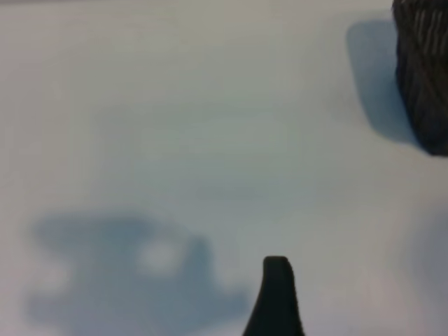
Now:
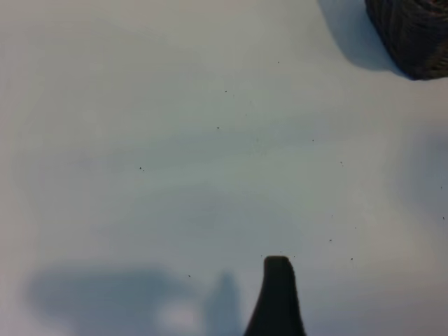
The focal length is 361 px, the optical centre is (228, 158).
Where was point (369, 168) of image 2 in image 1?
[377, 241]
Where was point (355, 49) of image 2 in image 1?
[381, 118]
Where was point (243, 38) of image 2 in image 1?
[276, 96]
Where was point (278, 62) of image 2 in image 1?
[306, 124]
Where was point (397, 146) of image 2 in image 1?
[407, 223]
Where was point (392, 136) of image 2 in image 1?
[403, 211]
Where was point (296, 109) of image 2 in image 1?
[316, 174]
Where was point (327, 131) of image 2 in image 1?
[343, 199]
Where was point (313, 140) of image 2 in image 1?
[328, 207]
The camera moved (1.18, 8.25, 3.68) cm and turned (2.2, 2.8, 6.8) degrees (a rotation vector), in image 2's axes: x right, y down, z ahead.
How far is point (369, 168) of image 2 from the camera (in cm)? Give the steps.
Same point in image 1: (377, 241)
Lens distortion: small
Without the rotation = (377, 241) rotated by (-2.2, -2.8, -6.8) degrees = (367, 237)
Shift in y = 237 − 168 = 69 px
Pixels from centre = 237 − 158 = 79 px
Depth = (focal length × move down − pixels from centre × move ahead) ÷ shift = (361 × 8.25 − 79 × 3.68) ÷ 69 = (2978.25 − 290.72) ÷ 69 = 2687.53 ÷ 69 = 38.9 cm
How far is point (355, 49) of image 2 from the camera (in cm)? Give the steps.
Same point in image 1: (381, 118)
Lens distortion: small
Without the rotation = (381, 118) rotated by (-2.2, -2.8, -6.8) degrees = (355, 116)
Shift in y = 116 − 49 = 67 px
Pixels from centre = 116 − 158 = -42 px
Depth = (focal length × move down − pixels from centre × move ahead) ÷ shift = (361 × 8.25 − (-42) × 3.68) ÷ 67 = (2978.25 − (-154.56)) ÷ 67 = 3132.81 ÷ 67 = 46.8 cm
